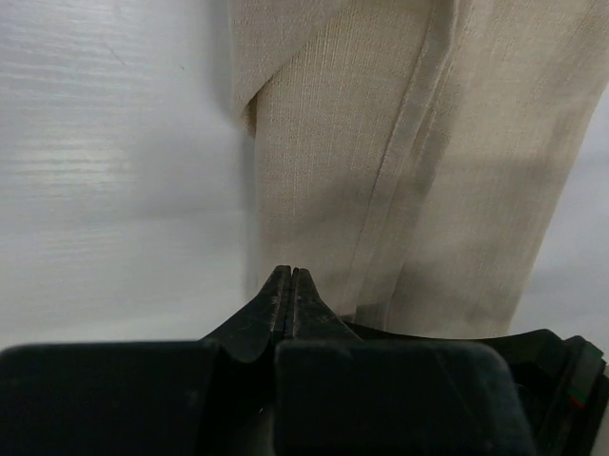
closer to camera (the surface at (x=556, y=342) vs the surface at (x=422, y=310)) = the surface at (x=556, y=342)
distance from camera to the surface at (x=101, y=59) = 5.1 inches
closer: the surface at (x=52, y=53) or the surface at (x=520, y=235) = the surface at (x=52, y=53)
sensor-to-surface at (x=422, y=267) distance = 8.7 inches
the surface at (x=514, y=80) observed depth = 6.7 inches
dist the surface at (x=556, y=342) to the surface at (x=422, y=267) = 3.3 inches
